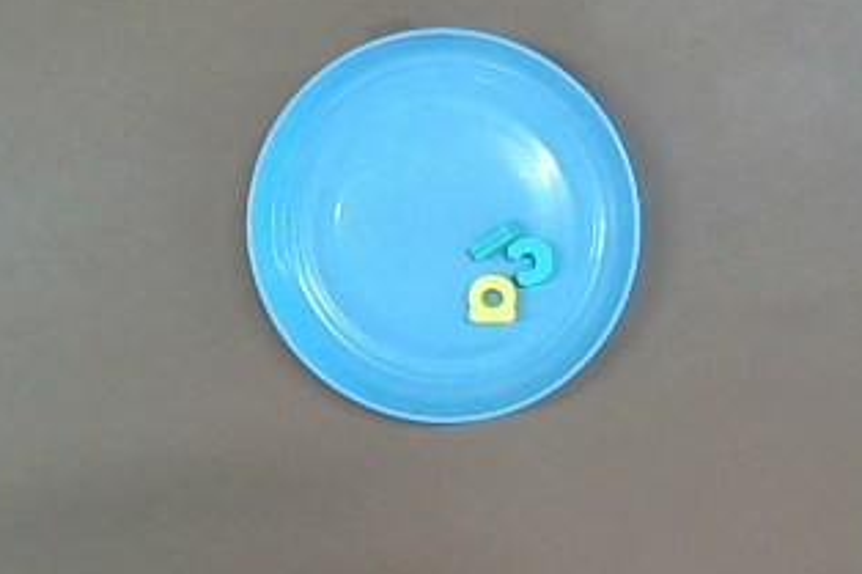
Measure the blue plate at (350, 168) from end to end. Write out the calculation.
Real size ≈ 19.9 cm
Opposite edges: (443, 28), (443, 424)
Size in pixels = 424 - 28 = 396 px
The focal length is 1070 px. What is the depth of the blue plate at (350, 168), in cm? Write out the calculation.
Distance = focal length × real size / size in pixels = 1070 × 19.9 / 396 = 53.8 cm
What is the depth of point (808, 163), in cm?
55.7
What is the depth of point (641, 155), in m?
0.555
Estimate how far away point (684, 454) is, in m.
0.573
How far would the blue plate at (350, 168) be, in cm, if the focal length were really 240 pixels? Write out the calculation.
Distance = focal length × real size / size in pixels = 240 × 19.9 / 396 = 12.1 cm
